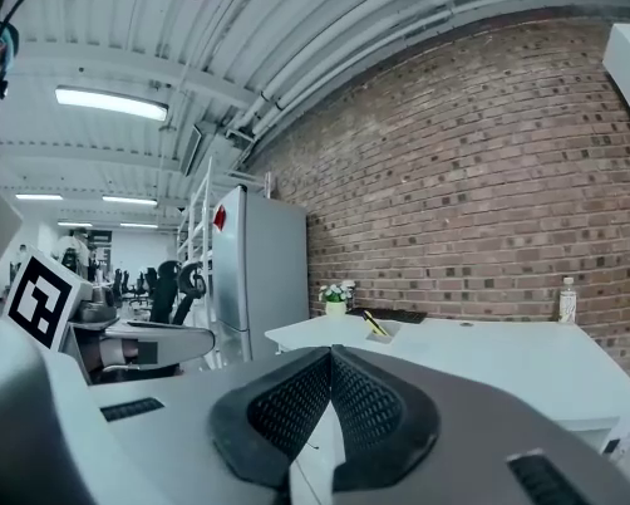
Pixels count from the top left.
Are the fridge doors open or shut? shut
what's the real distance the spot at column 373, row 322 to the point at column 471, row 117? About 42.1 in
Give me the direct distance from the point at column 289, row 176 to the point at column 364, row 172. About 32.7 in
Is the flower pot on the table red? No, the flower pot is yellow-green.
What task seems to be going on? Unclear; the gripper is empty, facing a table
